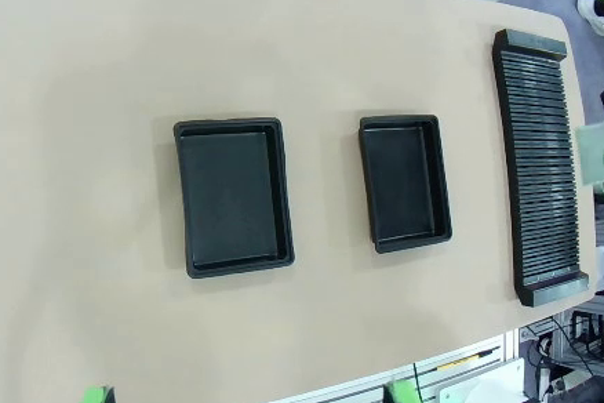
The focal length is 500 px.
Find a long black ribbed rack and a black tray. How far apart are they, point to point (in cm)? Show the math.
Long black ribbed rack: pixel (548, 273), depth ≈ 78.8 cm
Black tray: pixel (232, 167), depth ≈ 63.2 cm
Difference across the image ≈ 58.3 cm
Depth difference = 78.8 − 63.2 = 15.6 cm
Total distance = √(difference across the image² + depth difference²) = √(58.3² + 15.6²) = 60.4 cm
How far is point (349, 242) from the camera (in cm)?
68.9
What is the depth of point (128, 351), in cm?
60.4
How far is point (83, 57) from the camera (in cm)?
57.1
